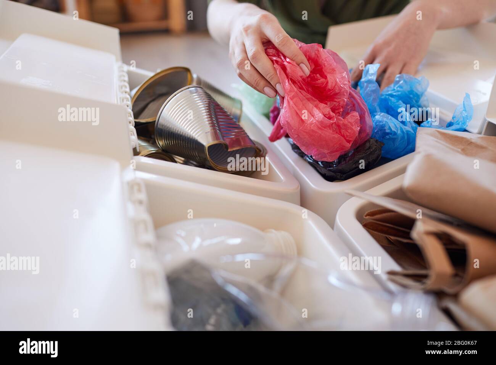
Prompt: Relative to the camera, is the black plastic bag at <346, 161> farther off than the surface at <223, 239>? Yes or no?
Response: Yes

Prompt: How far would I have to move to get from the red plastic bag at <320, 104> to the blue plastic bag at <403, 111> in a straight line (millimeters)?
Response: 166mm

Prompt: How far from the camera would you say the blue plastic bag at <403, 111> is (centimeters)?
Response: 98.3cm

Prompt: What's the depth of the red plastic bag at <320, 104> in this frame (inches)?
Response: 35.7in

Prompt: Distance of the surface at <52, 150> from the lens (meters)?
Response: 0.856m

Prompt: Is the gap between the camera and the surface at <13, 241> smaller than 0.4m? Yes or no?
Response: No

